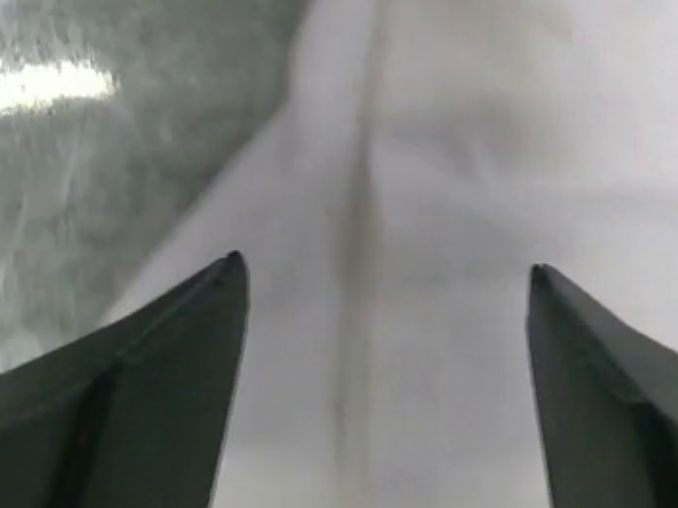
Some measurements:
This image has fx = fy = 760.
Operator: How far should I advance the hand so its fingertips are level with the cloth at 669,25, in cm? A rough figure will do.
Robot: 9
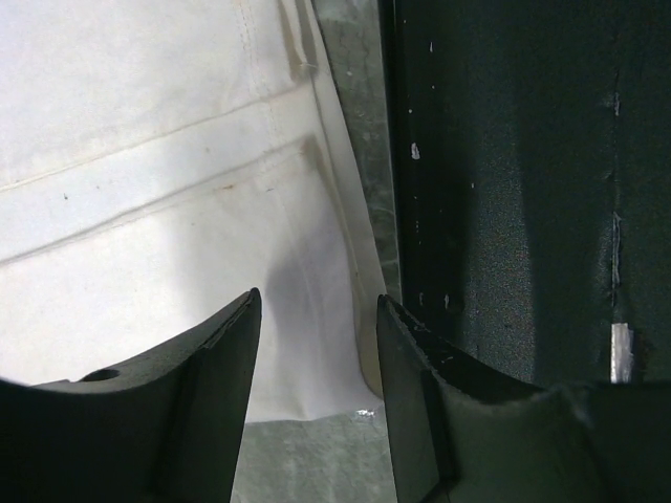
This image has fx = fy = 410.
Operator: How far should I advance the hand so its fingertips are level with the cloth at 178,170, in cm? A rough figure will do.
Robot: 5
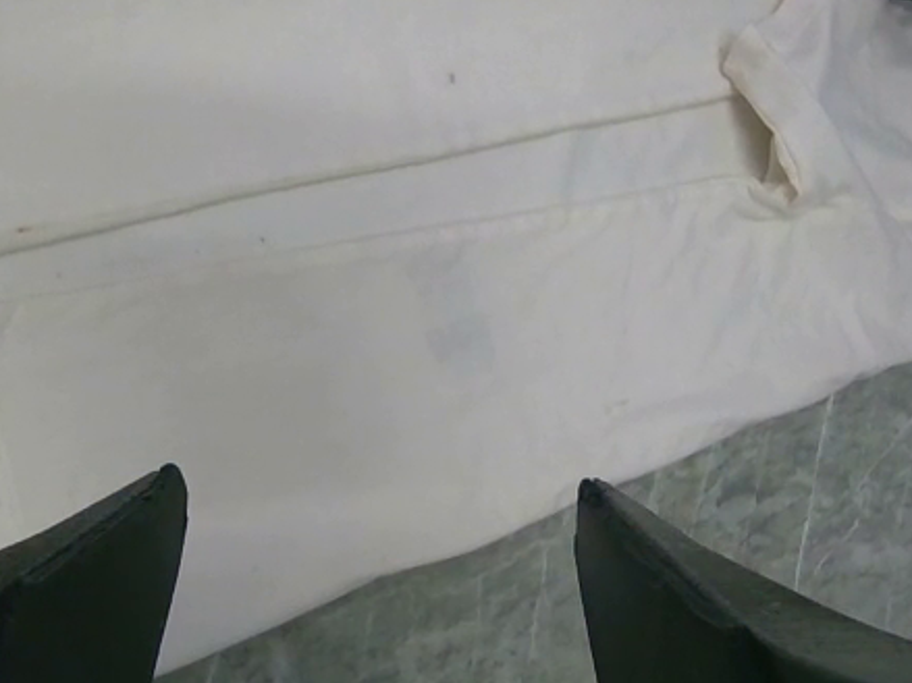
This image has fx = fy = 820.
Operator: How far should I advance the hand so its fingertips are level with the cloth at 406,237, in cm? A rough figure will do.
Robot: 19
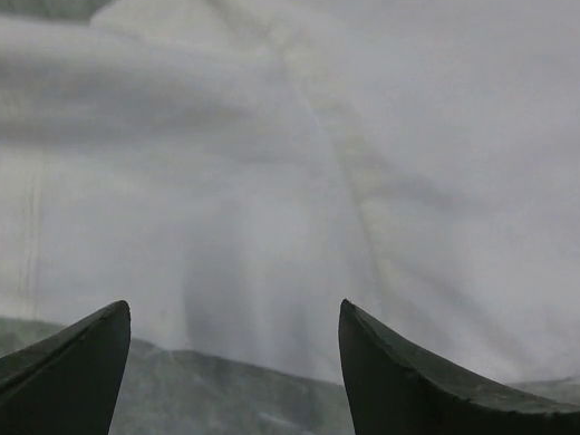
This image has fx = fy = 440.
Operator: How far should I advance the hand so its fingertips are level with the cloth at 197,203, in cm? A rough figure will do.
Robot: 6
